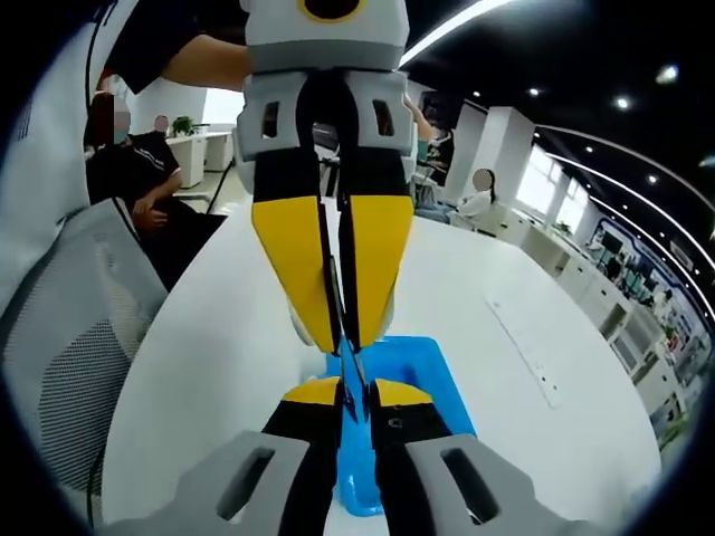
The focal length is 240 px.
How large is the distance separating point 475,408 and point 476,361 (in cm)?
8.5

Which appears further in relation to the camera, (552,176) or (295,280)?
(552,176)

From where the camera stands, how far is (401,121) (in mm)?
84

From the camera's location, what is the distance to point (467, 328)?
1.197ft

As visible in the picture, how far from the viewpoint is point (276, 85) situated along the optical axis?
3.10 inches

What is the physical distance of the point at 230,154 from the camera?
3240mm

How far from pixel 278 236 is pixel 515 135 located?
4590 mm

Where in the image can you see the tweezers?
(339, 303)

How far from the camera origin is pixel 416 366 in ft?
0.850

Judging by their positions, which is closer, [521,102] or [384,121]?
[384,121]

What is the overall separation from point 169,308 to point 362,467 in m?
0.294

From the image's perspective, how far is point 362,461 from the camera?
6.39 inches

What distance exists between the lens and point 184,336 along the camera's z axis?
0.215 metres

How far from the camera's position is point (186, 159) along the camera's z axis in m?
2.188

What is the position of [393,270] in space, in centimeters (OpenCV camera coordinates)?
(1.0, -0.1, 7.1)

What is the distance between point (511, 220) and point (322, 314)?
142.35 inches

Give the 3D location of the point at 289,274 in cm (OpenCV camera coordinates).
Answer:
(-2.0, 0.0, 6.6)

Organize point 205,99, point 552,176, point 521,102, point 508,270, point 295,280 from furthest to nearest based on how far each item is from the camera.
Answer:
point 552,176 → point 205,99 → point 521,102 → point 508,270 → point 295,280
